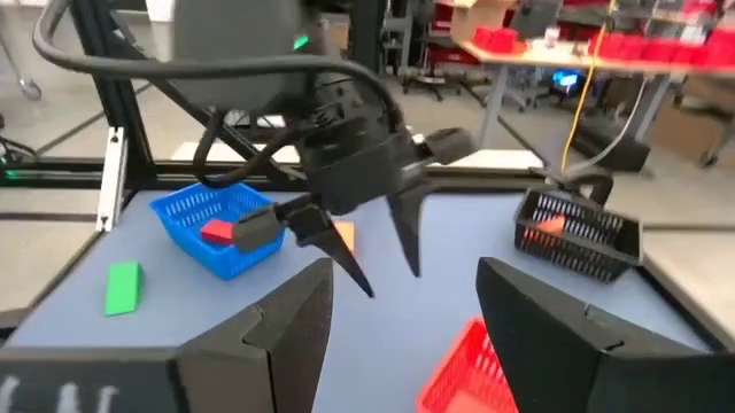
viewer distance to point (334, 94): 21.8 cm
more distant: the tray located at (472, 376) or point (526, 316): the tray located at (472, 376)
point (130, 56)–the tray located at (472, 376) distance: 56.5 cm
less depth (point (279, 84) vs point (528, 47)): point (279, 84)
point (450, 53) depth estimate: 394.3 cm
